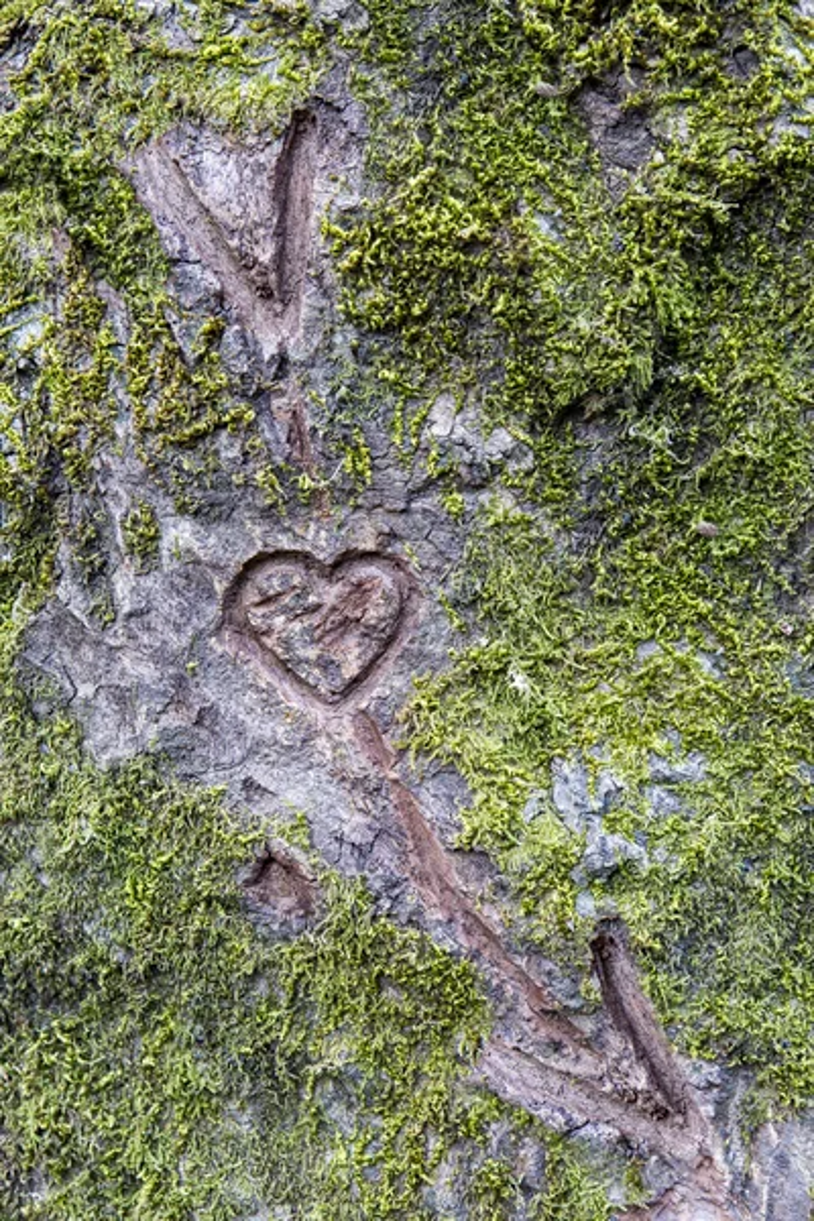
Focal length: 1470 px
**the carved heart broader than 4 inches
(yes/no)**
No.

